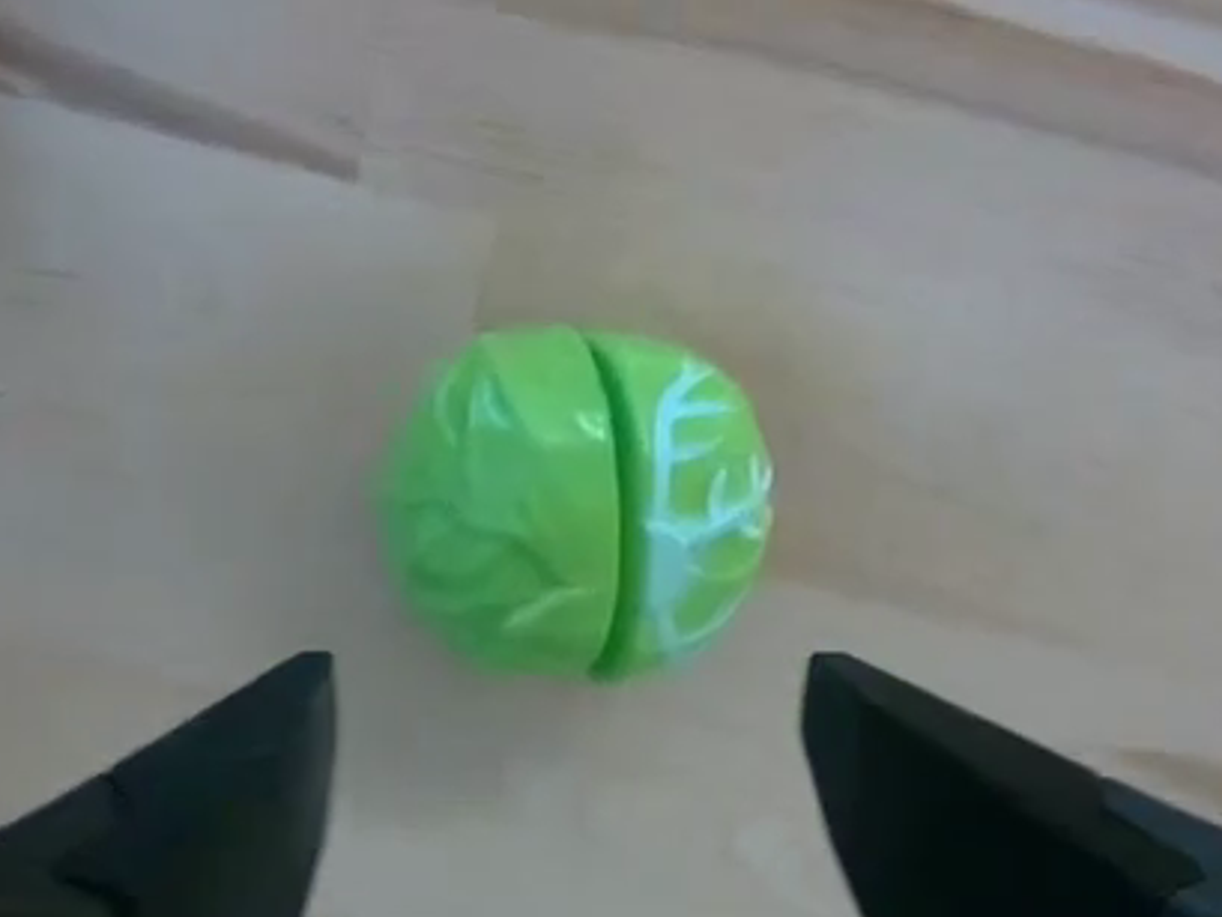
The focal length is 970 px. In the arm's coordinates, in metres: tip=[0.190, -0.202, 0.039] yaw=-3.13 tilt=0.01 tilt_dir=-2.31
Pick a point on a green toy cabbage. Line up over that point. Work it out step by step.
Green toy cabbage: at (581, 503)
Going straight down, the gripper lands at: (580, 638)
Error right in the picture ≈ 0.000 m
Error up in the picture ≈ 0.018 m
Picture right, in the arm's axes = (cos(yaw), sin(yaw)) = (cos(-3.13), sin(-3.13)) = (-1.000, -0.012)
Picture up, in the arm's axes = (-sin(yaw), cos(yaw)) = (0.012, -1.000)
Move = error right × picture right + error up × picture up = 0.000 × (-1.000, -0.012) + 0.018 × (0.012, -1.000) = (0.000, -0.018) m
Target = tip + move = (0.190, -0.202) + (0.000, -0.018) = (0.190, -0.220) m
Distance to move = √(0.000² + (-0.018)²) = 0.018 m
Lined up before the move (within 0.02 m)? 0.018 < 0.02, so yes
